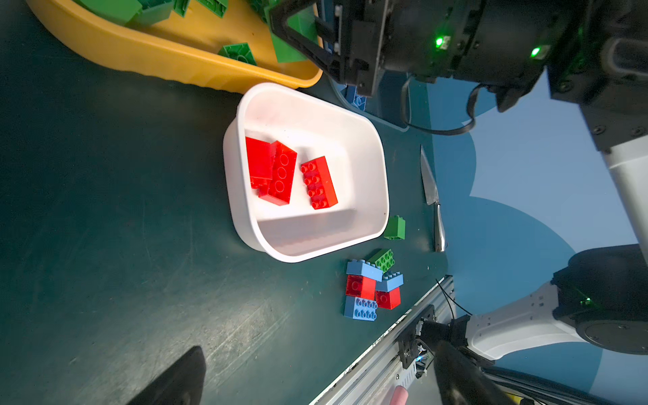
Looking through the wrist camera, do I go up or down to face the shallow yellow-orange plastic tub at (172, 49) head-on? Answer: Needs to go up.
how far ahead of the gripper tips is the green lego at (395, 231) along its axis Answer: About 33.6 centimeters.
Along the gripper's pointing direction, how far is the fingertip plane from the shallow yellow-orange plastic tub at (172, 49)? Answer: Around 13.2 centimeters to go.
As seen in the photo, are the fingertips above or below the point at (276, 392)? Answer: The fingertips appear above the point at (276, 392) in the photo.
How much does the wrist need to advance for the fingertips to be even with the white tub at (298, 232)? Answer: 20.6 centimeters forward.
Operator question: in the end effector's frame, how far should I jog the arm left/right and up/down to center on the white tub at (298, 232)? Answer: Go 2.5 centimeters to the left and 6.1 centimeters down.
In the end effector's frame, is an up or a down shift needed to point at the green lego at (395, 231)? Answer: You'd move down.
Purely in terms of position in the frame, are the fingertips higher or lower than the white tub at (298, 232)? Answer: In the frame, the fingertips appear lower than the white tub at (298, 232).
